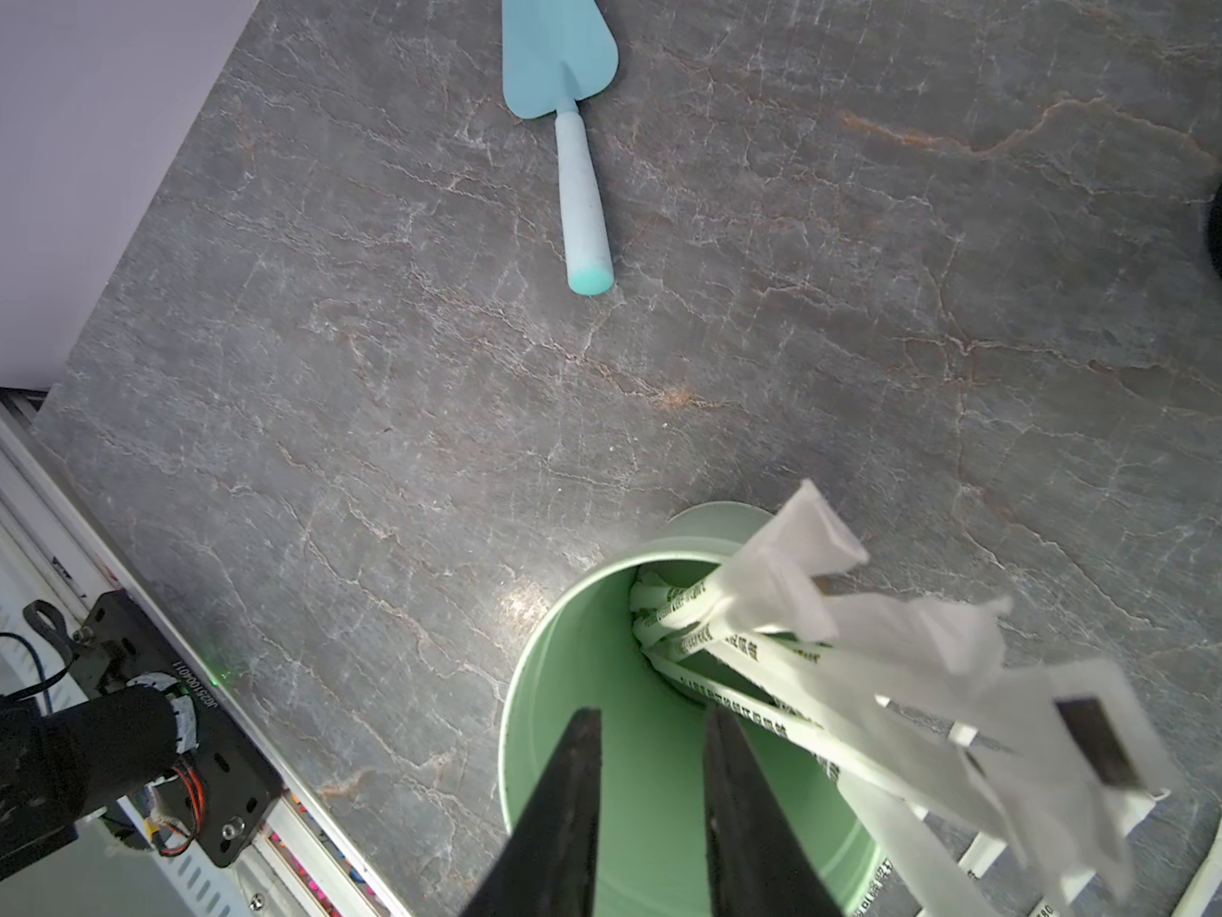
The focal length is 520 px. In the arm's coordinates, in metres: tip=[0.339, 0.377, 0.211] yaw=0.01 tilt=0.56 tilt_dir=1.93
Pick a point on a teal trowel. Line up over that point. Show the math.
Teal trowel: pixel (558, 40)
Going straight down, the gripper lands at: (725, 570)
Offset right in the image ≈ -0.094 m
Offset up in the image ≈ 0.288 m
Image right, in the arm's axes = (cos(yaw), sin(yaw)) = (cos(0.01), sin(0.01)) = (1.000, 0.010)
Image up, in the arm's axes = (-sin(yaw), cos(yaw)) = (-0.010, 1.000)
Move = offset right × image right + offset up × image up = -0.094 × (1.000, 0.010) + 0.288 × (-0.010, 1.000) = (-0.097, 0.287) m
Goal = tip + move = (0.339, 0.377) + (-0.097, 0.287) = (0.242, 0.664) m
Length of the move = √((-0.097)² + 0.287²) = 0.303 m
Already lined up (within 0.02 m)? 0.303 ≥ 0.02, so no
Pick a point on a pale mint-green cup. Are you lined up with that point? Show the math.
Pale mint-green cup: pixel (655, 857)
Going straight down, the gripper lands at: (725, 570)
Offset right in the image ≈ -0.015 m
Offset up in the image ≈ -0.070 m
Image right, in the arm's axes = (cos(yaw), sin(yaw)) = (cos(0.01), sin(0.01)) = (1.000, 0.010)
Image up, in the arm's axes = (-sin(yaw), cos(yaw)) = (-0.010, 1.000)
Move = offset right × image right + offset up × image up = -0.015 × (1.000, 0.010) + (-0.070) × (-0.010, 1.000) = (-0.014, -0.070) m
Goal = tip + move = (0.339, 0.377) + (-0.014, -0.070) = (0.325, 0.307) m
Length of the move = √((-0.014)² + (-0.070)²) = 0.071 m
Lined up (within 0.02 m)? 0.071 ≥ 0.02, so no
